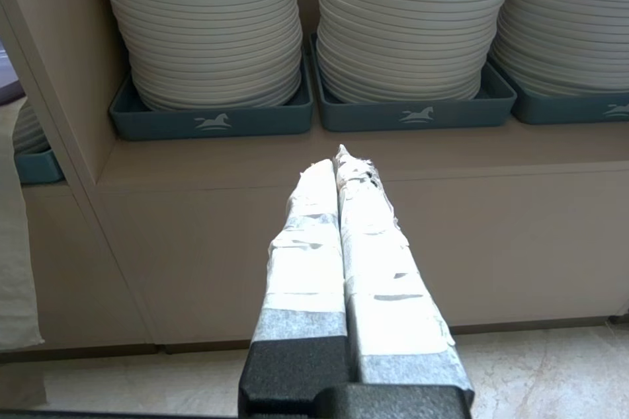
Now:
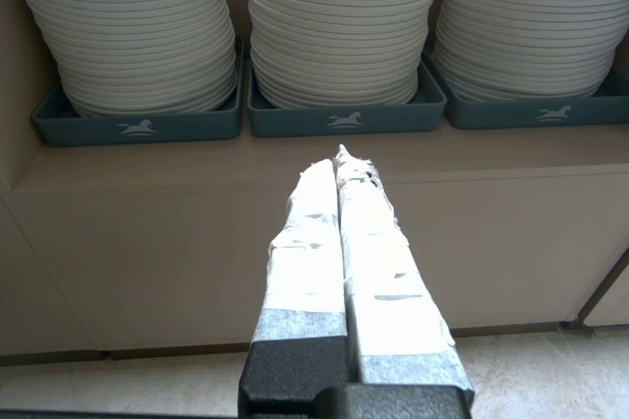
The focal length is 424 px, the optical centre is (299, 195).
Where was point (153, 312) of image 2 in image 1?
[214, 306]
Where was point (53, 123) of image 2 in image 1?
[129, 116]
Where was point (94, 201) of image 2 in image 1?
[174, 193]
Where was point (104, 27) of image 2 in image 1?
[189, 22]
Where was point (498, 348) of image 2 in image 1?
[548, 342]
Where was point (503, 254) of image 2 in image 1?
[563, 247]
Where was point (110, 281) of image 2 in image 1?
[178, 274]
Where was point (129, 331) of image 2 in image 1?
[189, 325]
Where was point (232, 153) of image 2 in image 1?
[305, 147]
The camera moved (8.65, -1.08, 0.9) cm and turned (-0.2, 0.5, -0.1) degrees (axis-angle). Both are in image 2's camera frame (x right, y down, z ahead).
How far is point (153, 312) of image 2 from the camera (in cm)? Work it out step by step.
Same point in image 1: (214, 306)
Lens distortion: small
Corrected for the turn = (214, 306) rotated by (0.2, -0.5, 0.1) degrees = (210, 304)
Shift in x = 210 - 153 = 57 px
Pixels from centre = 210 - 299 = -89 px
Depth = (focal length * move right - pixels from centre * move ahead) / shift = (424 * 8.65 - (-89) * 0.9) / 57 = (3667.6 - (-80.1)) / 57 = 3747.7 / 57 = 65.7 cm
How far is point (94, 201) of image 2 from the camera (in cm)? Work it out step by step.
Same point in image 1: (174, 193)
Lens distortion: small
Corrected for the turn = (174, 193) rotated by (0.2, -0.5, 0.1) degrees = (170, 191)
Shift in x = 170 - 94 = 76 px
Pixels from centre = 170 - 299 = -129 px
Depth = (focal length * move right - pixels from centre * move ahead) / shift = (424 * 8.65 - (-129) * 0.9) / 76 = (3667.6 - (-116.1)) / 76 = 3783.7 / 76 = 49.8 cm
